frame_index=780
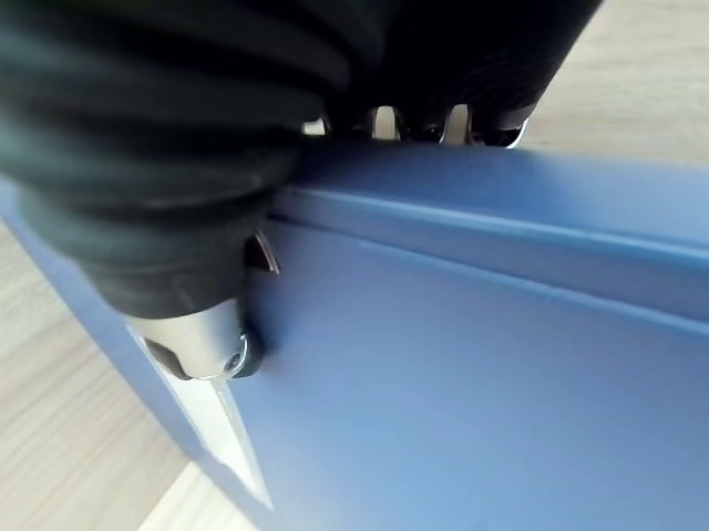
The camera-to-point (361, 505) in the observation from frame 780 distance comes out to 0.136 m.
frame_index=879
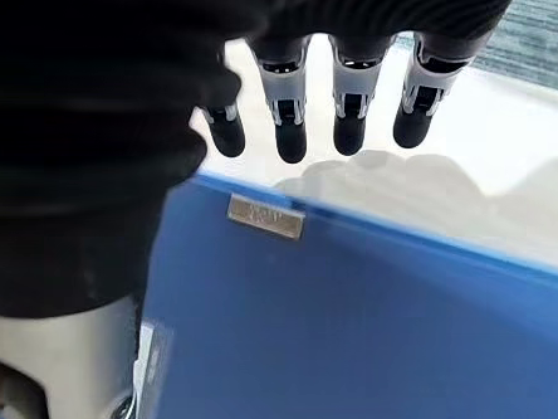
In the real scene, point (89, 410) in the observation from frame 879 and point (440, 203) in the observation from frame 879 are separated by 0.192 m, point to point.
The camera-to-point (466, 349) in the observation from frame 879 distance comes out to 0.135 m.
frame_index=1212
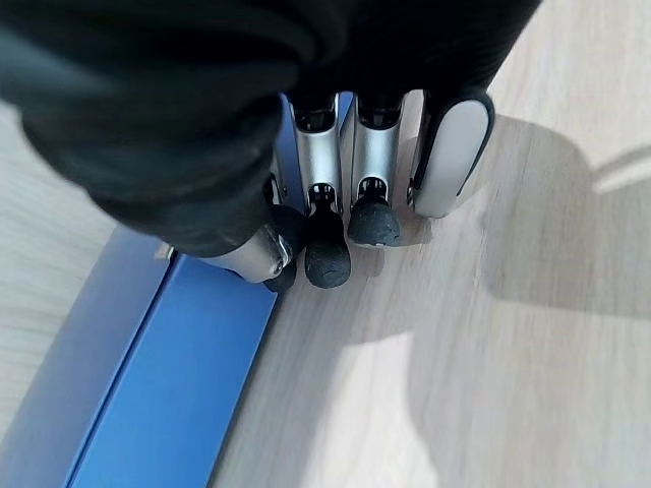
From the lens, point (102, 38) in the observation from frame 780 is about 0.041 m away.
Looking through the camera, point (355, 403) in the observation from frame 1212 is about 0.142 m away.
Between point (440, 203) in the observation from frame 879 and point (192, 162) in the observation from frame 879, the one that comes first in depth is point (192, 162) in the observation from frame 879.
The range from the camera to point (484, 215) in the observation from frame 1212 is 0.144 m.
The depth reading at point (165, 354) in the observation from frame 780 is 0.087 m.
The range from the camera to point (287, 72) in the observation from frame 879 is 0.134 m.
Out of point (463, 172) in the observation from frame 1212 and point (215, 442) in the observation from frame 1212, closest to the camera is point (463, 172) in the observation from frame 1212.
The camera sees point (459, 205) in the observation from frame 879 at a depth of 0.211 m.
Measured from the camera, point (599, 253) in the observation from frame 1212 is 0.111 m away.
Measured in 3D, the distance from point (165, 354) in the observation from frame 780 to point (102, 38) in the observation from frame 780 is 0.067 m.
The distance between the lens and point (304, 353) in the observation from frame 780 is 0.093 m.
